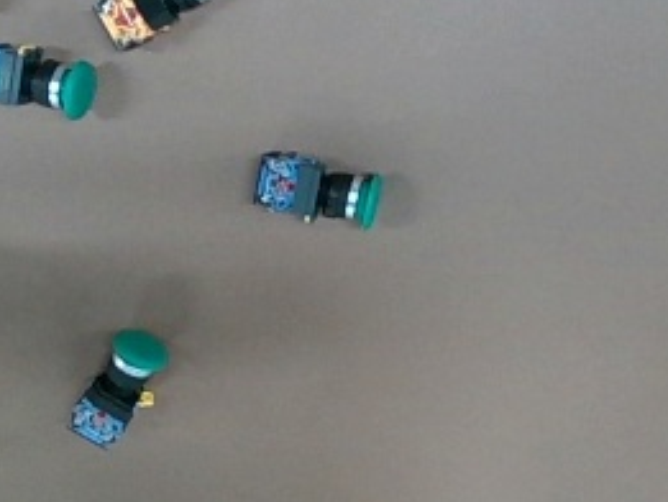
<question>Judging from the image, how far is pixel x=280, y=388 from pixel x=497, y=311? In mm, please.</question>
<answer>161 mm.</answer>
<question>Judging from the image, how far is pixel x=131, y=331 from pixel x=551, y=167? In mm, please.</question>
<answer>304 mm.</answer>
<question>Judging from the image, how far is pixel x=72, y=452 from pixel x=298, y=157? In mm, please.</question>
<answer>276 mm.</answer>
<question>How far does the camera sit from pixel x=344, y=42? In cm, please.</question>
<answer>63.6 cm.</answer>
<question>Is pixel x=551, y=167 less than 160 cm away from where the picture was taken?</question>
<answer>Yes.</answer>
